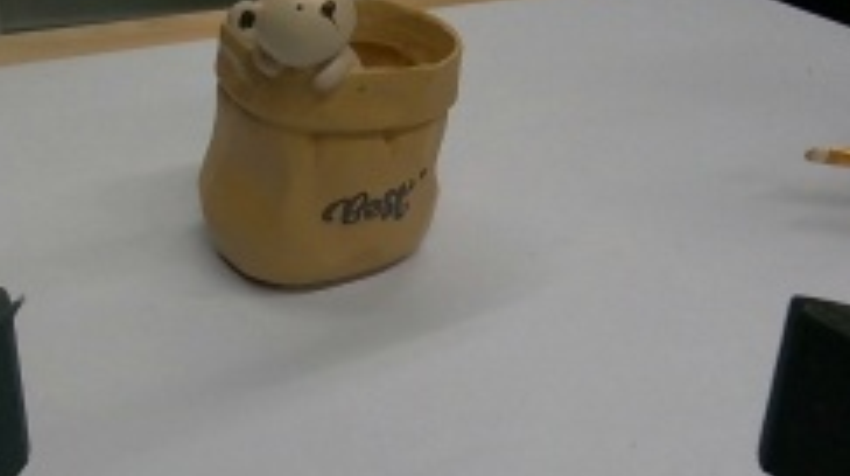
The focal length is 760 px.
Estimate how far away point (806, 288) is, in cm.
28.2
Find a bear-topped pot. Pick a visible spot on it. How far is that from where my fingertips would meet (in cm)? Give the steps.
Where the fingertips would meet: at (381, 331), depth ≈ 11.4 cm
Bear-topped pot: at (323, 155), depth ≈ 22.6 cm
Ahead = object depth - fingertip depth = 22.6 - 11.4 = 11.2 cm
Right of the fingertips ≈ -0.7 cm
Down from the fingertips ≈ -4.5 cm
Total distance = √(ahead² + right² + down²) = √(11.2² + (-0.7)² + (-4.5)²) = 12.1 cm
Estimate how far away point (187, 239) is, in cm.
27.7
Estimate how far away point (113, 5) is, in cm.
169.9
